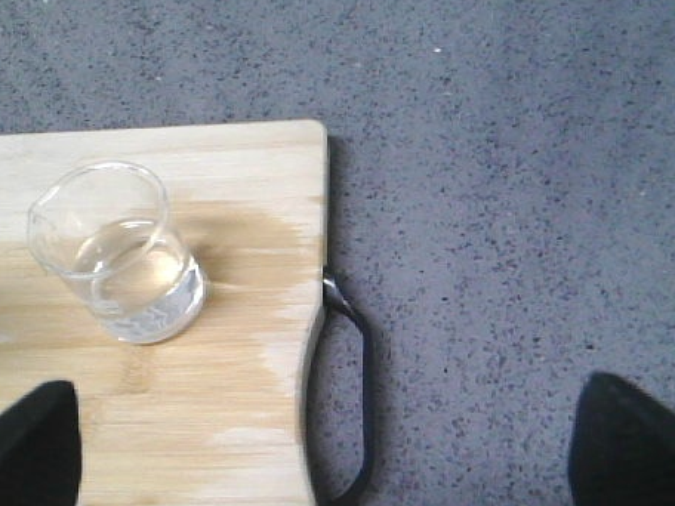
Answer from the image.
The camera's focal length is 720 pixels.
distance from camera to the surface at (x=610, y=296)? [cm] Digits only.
30.0
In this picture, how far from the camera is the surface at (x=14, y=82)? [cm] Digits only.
40.8
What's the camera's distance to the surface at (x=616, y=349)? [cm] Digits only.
28.8
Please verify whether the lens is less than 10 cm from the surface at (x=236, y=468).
no
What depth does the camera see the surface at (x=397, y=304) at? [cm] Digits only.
30.8
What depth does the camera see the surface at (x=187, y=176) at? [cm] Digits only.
33.5
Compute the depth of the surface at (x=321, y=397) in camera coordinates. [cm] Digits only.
28.9
